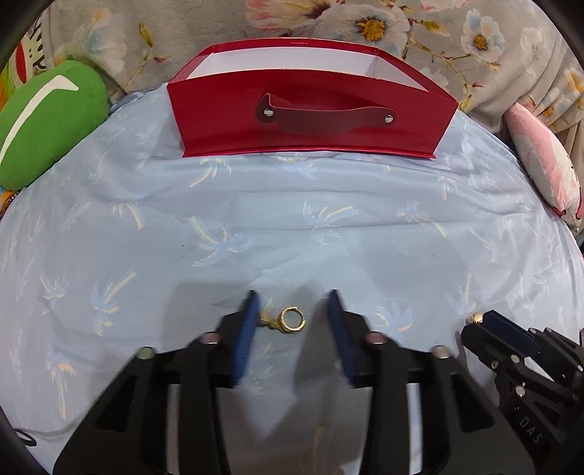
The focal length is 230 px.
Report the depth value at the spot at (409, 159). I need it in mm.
about 247 millimeters
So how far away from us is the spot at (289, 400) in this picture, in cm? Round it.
about 9 centimeters
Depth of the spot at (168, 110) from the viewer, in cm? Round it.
about 28 centimeters
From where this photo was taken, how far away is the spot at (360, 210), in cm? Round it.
about 18 centimeters
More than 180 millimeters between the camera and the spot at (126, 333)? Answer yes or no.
no
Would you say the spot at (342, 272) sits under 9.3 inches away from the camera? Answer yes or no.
yes
